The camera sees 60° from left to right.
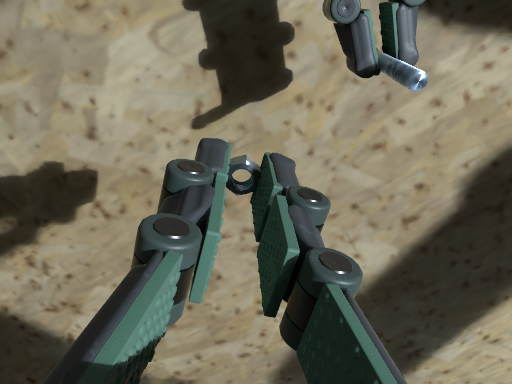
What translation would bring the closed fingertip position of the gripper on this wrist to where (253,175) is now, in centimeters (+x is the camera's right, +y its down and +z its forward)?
(0.4, -0.7, 1.0)

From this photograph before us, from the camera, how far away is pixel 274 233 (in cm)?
13.5

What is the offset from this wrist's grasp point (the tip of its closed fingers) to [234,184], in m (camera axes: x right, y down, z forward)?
(-0.003, -0.004, 0.014)

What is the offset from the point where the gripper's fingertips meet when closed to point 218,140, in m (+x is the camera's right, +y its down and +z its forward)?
(-0.009, -0.021, 0.006)

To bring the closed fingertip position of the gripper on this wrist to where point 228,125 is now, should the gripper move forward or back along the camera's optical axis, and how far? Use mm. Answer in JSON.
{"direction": "forward", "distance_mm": 183}

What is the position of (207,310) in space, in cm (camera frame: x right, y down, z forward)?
(-4.7, 11.5, 43.3)

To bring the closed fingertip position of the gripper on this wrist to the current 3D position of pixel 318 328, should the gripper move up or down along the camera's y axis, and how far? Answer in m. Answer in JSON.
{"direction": "down", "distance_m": 0.033}

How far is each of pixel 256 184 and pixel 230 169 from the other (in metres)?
0.013

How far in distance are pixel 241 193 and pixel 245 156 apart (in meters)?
0.015

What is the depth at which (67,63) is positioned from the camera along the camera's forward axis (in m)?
0.329

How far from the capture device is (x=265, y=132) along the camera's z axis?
0.357 meters

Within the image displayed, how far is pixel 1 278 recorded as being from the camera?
409 millimetres

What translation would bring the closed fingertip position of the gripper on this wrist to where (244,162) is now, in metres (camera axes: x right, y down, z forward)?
(0.001, -0.012, 0.008)

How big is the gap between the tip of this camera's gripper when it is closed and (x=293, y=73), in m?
0.193

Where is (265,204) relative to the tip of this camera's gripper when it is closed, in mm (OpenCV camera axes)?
(9, 4, -11)

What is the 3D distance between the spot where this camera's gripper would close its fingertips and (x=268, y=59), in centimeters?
19.1

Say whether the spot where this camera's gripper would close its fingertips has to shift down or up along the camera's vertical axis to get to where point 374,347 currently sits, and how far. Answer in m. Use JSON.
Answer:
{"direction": "down", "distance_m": 0.032}

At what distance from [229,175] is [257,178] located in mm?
11

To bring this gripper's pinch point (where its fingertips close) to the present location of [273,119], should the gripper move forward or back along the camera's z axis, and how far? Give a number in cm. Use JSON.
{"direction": "forward", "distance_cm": 18.2}

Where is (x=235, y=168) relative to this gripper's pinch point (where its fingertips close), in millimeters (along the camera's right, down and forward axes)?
(-3, -10, 9)
